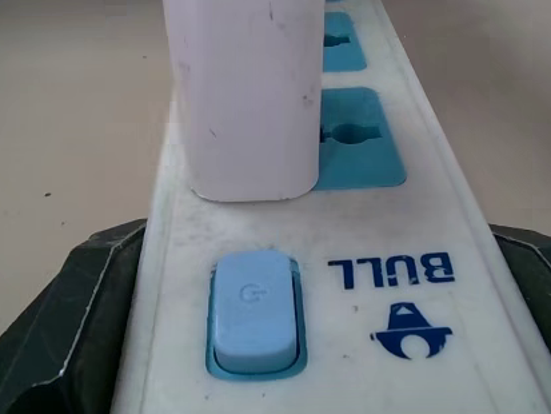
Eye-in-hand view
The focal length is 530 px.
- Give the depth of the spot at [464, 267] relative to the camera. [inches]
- 2.9 in
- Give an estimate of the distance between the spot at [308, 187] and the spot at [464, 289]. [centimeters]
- 2.8 cm
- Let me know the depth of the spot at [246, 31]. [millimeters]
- 67 mm
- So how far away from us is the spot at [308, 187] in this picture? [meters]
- 0.086 m
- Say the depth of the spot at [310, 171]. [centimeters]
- 8.4 cm
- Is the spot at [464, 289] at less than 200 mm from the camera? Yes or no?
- yes
